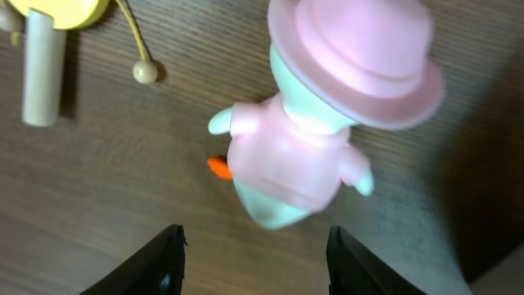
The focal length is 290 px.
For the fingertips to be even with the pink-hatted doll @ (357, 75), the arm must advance 19 mm.
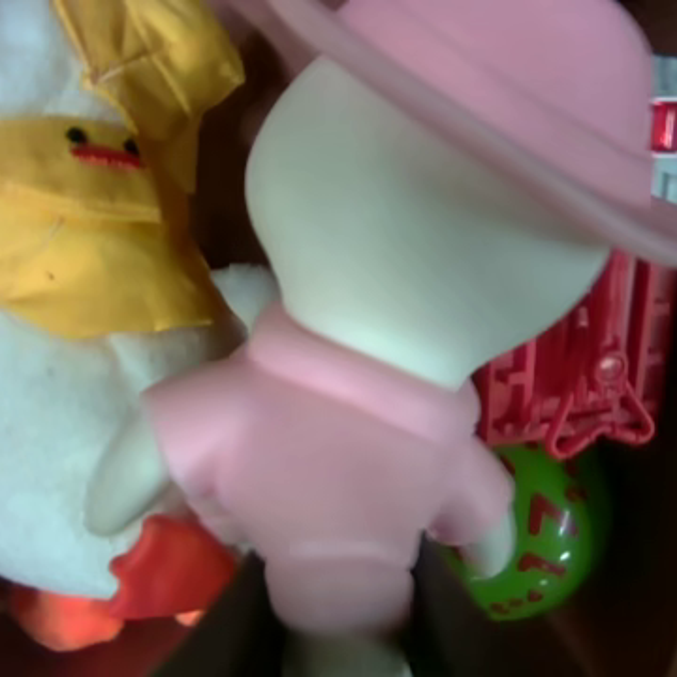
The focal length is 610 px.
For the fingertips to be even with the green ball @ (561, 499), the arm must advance 43 mm.
